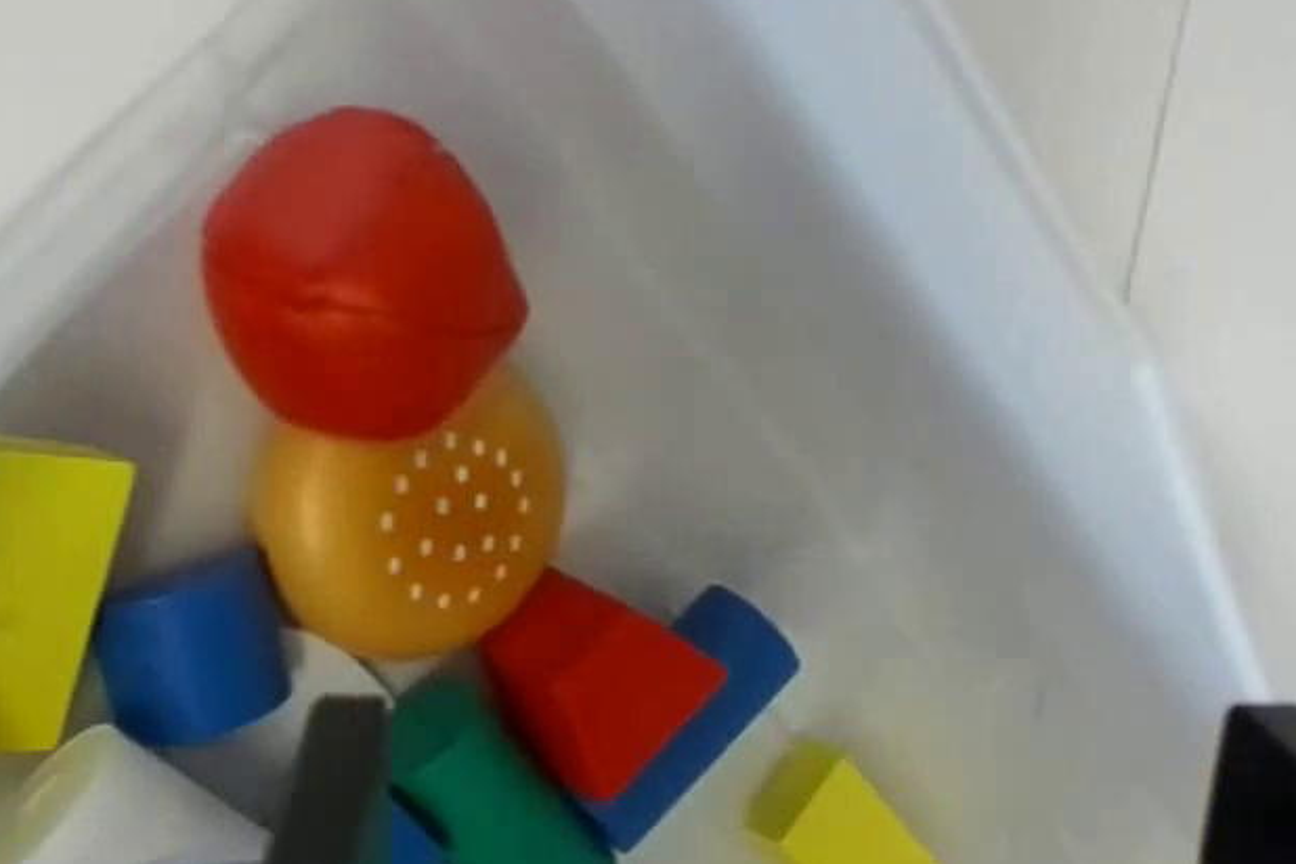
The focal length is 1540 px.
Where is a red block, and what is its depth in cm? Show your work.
Position in the image: (600, 676)
Edges: (517, 611), (663, 746)
Size in pixels = √((663 − 517)² + (746 − 611)²) = 199 px
Actual size ≈ 4.3 cm
Depth = focal length × actual size ÷ size in pixels = 1540 × 4.3 ÷ 199 = 33.3 cm
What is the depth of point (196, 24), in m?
0.294
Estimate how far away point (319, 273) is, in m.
0.260
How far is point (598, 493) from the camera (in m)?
0.364
